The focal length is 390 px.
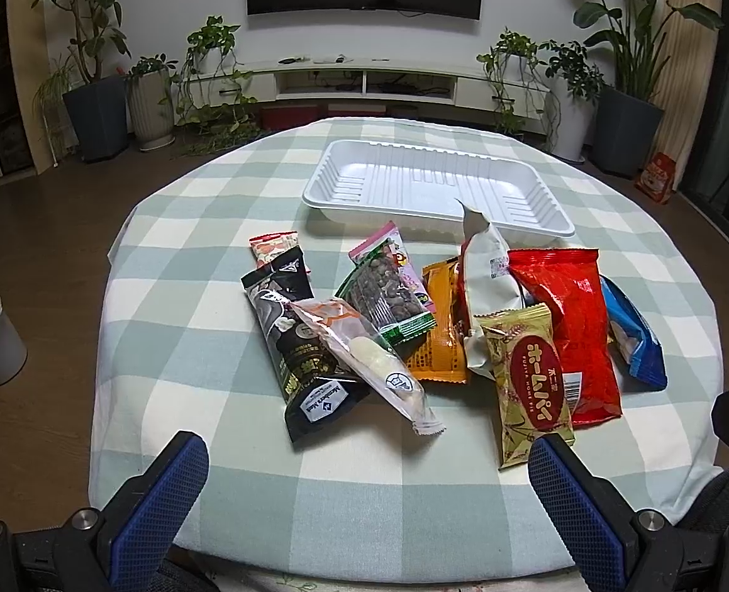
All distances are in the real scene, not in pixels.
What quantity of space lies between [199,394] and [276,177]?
325 millimetres

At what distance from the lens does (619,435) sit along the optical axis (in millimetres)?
201

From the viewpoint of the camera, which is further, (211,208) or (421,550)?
(211,208)

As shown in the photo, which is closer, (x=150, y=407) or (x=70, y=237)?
(x=150, y=407)

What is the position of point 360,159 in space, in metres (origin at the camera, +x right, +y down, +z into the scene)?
(-0.005, -0.183, 0.499)

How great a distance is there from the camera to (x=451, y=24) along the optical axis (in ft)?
6.038

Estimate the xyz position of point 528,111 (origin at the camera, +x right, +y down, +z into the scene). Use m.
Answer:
(0.903, -1.043, 1.856)

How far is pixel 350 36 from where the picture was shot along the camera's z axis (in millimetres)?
1936

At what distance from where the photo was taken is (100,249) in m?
1.273

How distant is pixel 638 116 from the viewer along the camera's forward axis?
1.653 metres

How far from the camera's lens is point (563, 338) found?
0.673 ft

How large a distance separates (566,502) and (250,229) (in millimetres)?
361

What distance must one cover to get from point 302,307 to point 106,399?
0.549ft

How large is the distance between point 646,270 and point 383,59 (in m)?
2.163

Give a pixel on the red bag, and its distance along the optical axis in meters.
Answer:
[569,332], 0.205 meters

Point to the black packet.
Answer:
[311,382]

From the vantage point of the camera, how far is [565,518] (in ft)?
0.245

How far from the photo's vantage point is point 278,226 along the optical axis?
1.247ft

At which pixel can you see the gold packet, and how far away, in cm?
[531,379], 19.0 cm

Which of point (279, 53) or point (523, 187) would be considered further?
point (279, 53)
